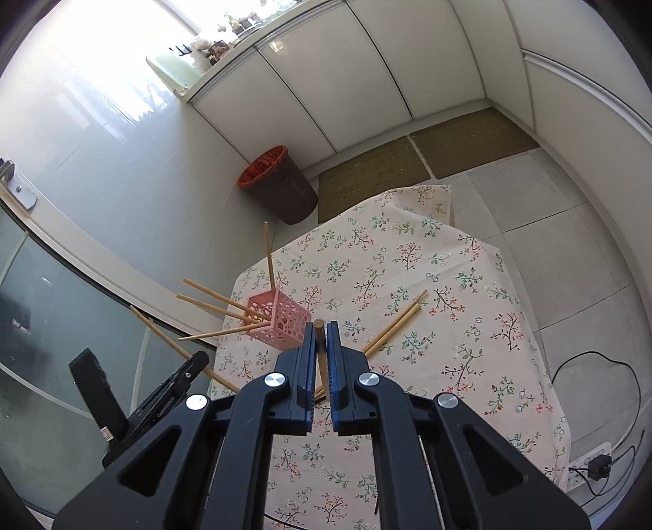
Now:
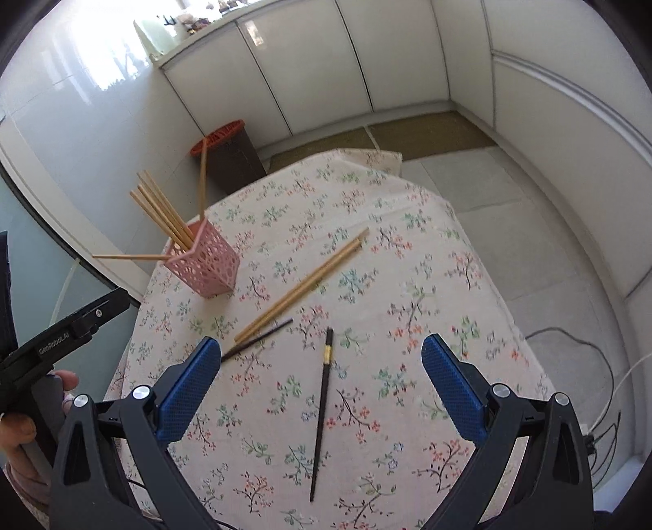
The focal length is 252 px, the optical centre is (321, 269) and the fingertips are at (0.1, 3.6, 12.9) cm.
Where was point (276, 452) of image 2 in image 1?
[351, 479]
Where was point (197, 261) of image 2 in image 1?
[275, 331]
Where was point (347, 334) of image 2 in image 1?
[409, 390]
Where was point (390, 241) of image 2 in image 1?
[446, 303]
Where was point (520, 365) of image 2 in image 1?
[542, 415]
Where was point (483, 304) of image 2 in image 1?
[520, 364]
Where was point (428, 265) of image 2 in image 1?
[477, 328]
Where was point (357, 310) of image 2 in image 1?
[417, 370]
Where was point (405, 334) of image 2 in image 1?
[454, 391]
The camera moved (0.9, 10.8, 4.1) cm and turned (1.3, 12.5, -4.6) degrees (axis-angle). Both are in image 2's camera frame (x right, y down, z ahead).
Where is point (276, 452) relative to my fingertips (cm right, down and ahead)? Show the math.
Same point in image 1: (351, 479)
Lens distortion: too large to triangulate
Estimated depth ~ 21.7 cm
Right of the camera ~ -4.9 cm
Down from the camera ~ 19.8 cm
Offset = (right, down, depth) - fingertips = (-4.9, 19.8, 21.7) - (0.1, 3.6, 12.9) = (-5.0, 16.2, 8.8) cm
Would the fingertips close on that exact spot? no
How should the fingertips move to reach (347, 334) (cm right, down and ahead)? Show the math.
Same point in image 1: (409, 390)
Lens distortion: too large to triangulate
Estimated depth ~ 27.5 cm
Right of the camera ~ 2.9 cm
Down from the camera ~ 7.3 cm
Offset = (right, down, depth) - fingertips = (2.9, 7.3, 27.5) - (0.1, 3.6, 12.9) = (2.8, 3.7, 14.6) cm
Would the fingertips close on that exact spot? no
